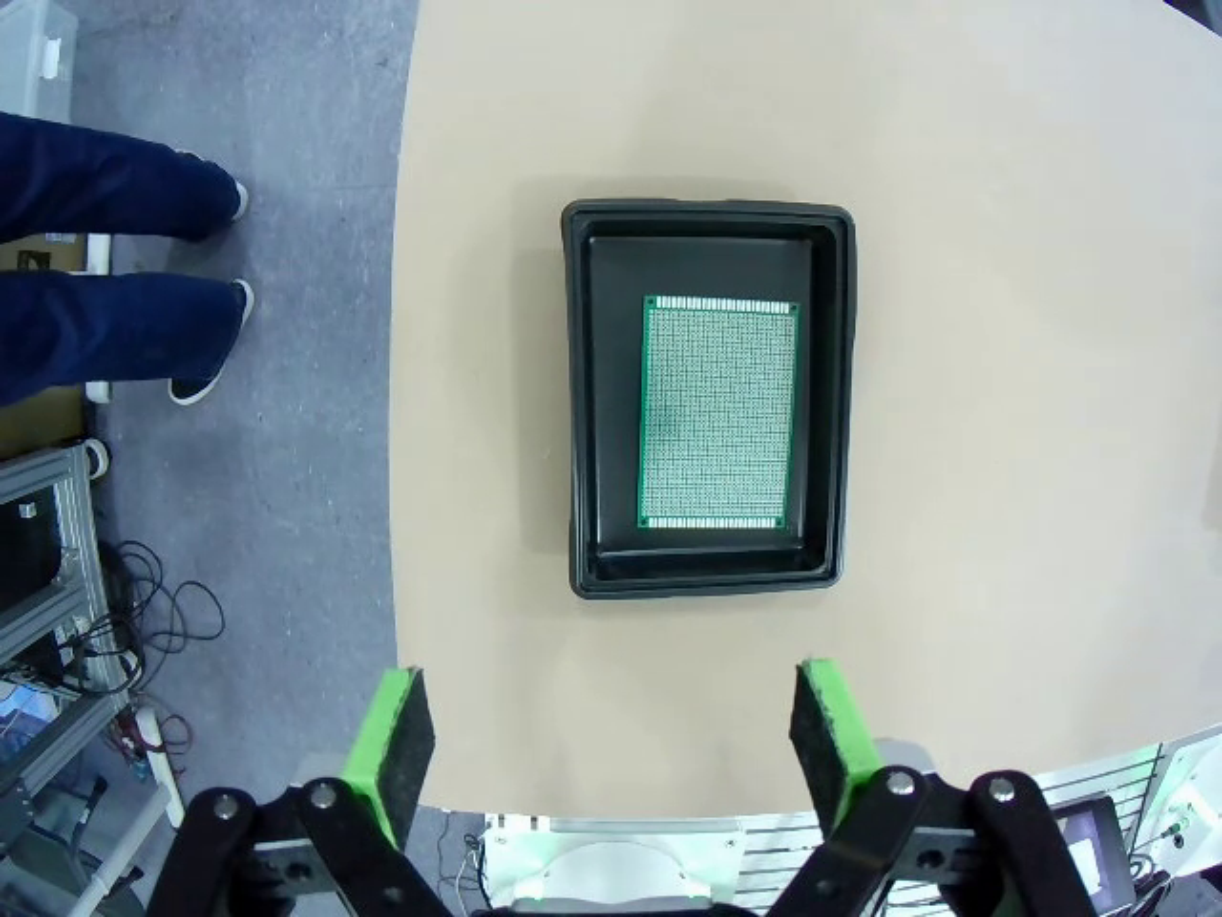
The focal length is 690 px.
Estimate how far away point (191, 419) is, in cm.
119.9
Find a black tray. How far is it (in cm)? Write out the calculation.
Position in the image: (631, 249)
Endpoints: (708, 203), (708, 593)
Size in the image = 593 - 203 = 390 px
True size ≈ 18.9 cm
Depth = focal length * true size / size in the image = 690 * 18.9 / 390 = 33.4 cm
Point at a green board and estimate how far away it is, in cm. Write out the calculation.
Position in the image: (718, 358)
Endpoints: (714, 528), (721, 299)
Size in the image = sqrt((721 - 714)^2 + (528 - 299)^2) = 229 px
True size ≈ 11.9 cm
Depth = focal length * true size / size in the image = 690 * 11.9 / 229 = 35.9 cm
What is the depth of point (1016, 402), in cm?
35.5
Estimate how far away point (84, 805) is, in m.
1.338
